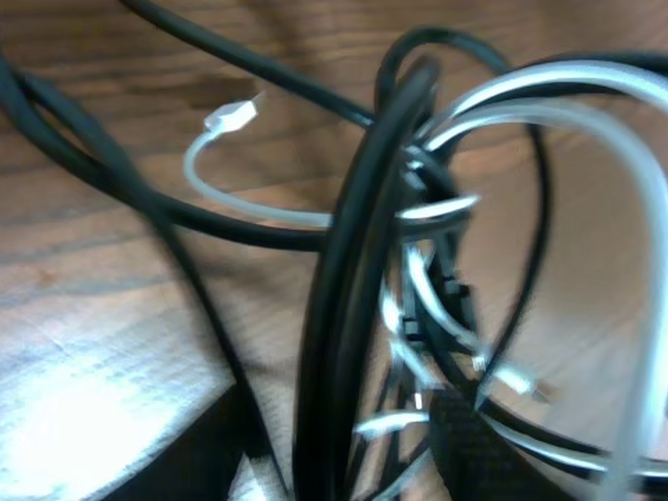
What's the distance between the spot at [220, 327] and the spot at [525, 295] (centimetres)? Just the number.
21.1
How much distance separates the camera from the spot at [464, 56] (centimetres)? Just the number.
25.0
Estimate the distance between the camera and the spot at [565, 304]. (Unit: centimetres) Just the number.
33.5
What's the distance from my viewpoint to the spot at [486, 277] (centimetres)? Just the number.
28.0
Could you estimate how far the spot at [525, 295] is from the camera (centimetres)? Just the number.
30.4
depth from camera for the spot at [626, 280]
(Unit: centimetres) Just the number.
38.7
